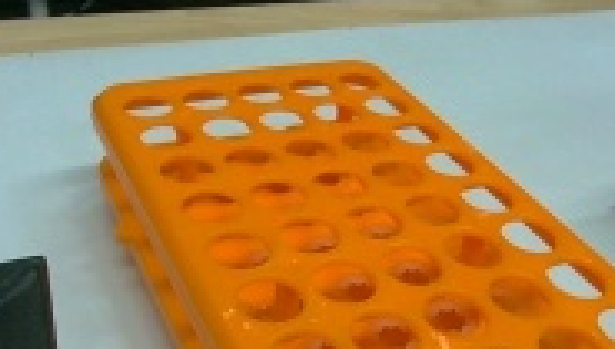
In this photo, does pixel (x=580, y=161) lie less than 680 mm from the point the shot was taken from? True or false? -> true
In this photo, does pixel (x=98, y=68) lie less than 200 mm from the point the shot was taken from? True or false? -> false
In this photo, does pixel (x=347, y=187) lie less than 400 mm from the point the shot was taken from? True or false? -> true
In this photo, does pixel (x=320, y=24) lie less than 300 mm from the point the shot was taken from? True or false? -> false
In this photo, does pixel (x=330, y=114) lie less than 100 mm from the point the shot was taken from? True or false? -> false
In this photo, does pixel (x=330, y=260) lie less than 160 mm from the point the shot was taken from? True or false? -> false
